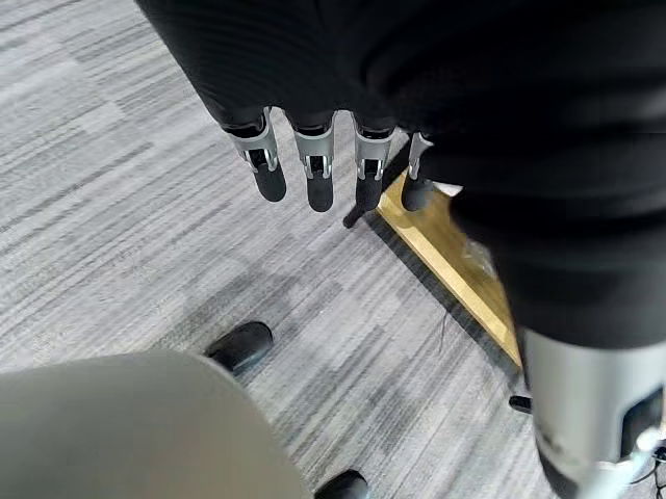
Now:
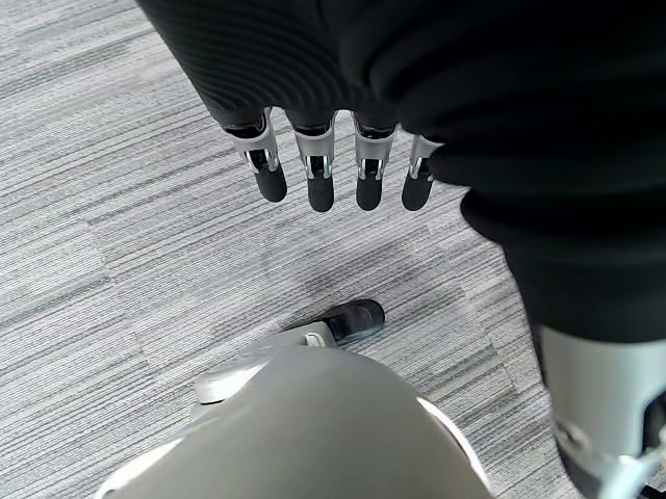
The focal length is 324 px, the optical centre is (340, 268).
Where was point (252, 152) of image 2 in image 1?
on the gripper
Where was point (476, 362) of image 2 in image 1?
[368, 345]
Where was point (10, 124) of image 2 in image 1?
out of view
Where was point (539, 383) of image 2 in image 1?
[425, 344]
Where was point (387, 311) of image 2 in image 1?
[273, 326]
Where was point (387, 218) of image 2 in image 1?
[249, 236]
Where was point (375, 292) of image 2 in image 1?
[256, 312]
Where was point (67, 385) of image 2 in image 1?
out of view
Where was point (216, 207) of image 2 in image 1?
[44, 274]
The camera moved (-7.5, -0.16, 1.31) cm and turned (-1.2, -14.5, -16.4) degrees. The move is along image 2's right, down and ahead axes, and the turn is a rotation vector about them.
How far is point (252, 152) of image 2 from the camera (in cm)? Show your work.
Same point in image 1: it moves with the camera, so can't triangulate
Depth by eye ≈ 14.1 cm
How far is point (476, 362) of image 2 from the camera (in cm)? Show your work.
Same point in image 1: (368, 345)
Lens distortion: small
With the camera's turn undone = (368, 345) rotated by (1.2, 14.5, 16.4) degrees = (429, 358)
Parallax in x = 429 − 476 = -47 px
Pixels from centre = 429 − 340 = 89 px
Depth = (focal length × move right − pixels from centre × move ahead) / parallax = (324 × (-7.5) − 89 × 1.31) / (-47) = (-2430 − 116.59) / (-47) = -2546.59 / (-47) = 54.2 cm
